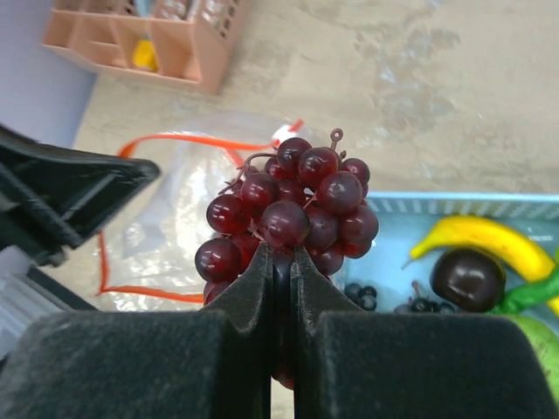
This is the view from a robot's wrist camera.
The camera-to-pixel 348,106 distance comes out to 44 cm.
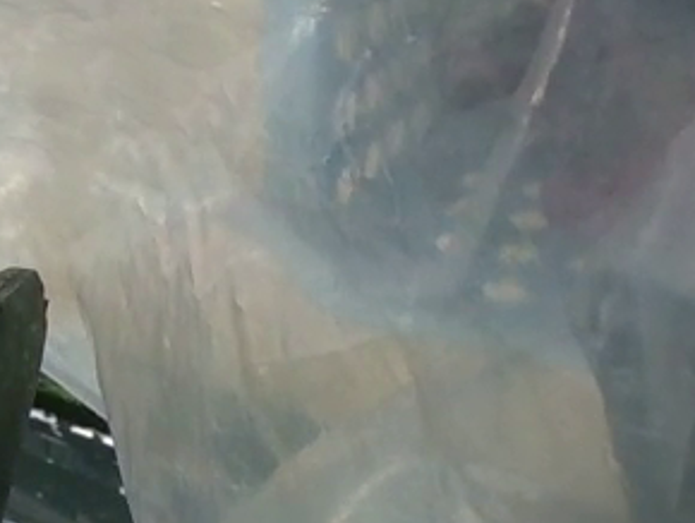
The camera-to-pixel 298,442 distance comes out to 28 cm.
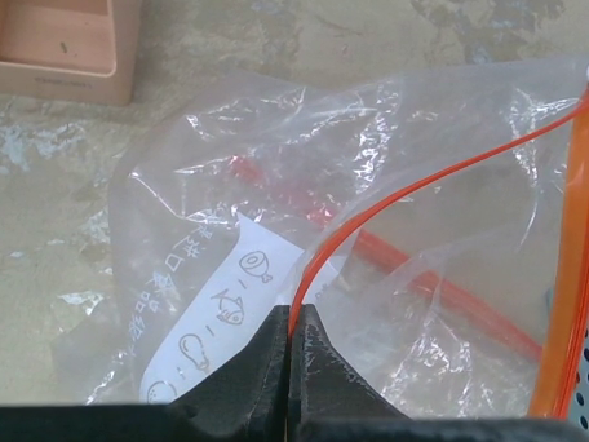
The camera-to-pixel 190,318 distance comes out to 31 cm.
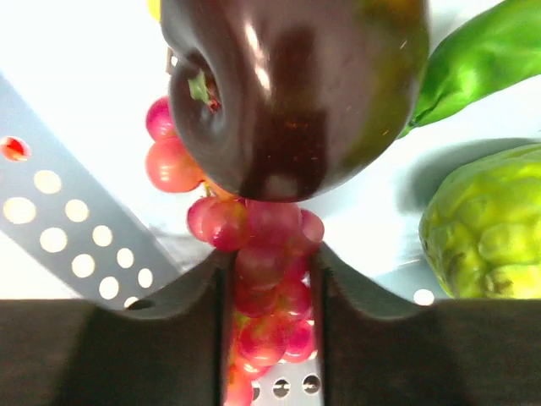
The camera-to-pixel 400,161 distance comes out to 13 cm.
